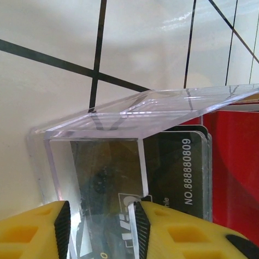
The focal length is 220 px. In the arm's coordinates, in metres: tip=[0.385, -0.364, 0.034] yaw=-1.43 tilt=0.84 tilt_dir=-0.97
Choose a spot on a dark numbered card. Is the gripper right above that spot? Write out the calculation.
Dark numbered card: pixel (182, 170)
Going straight down, the gripper lands at: (68, 194)
Offset right in the picture ≈ 0.014 m
Offset up in the picture ≈ 0.022 m
Picture right, in the arm's axes = (cos(yaw), sin(yaw)) = (cos(-1.43), sin(-1.43)) = (0.140, -0.990)
Picture up, in the arm's axes = (-sin(yaw), cos(yaw)) = (0.990, 0.140)
Move = offset right · picture right + offset up · picture up = 0.014 · (0.140, -0.990) + 0.022 · (0.990, 0.140) = (0.024, -0.011) m
Target = tip + move = (0.385, -0.364) + (0.024, -0.011) = (0.409, -0.375) m
Length of the move = √(0.024² + (-0.011)²) = 0.026 m
Lined up (within 0.02 m)? 0.026 ≥ 0.02, so no
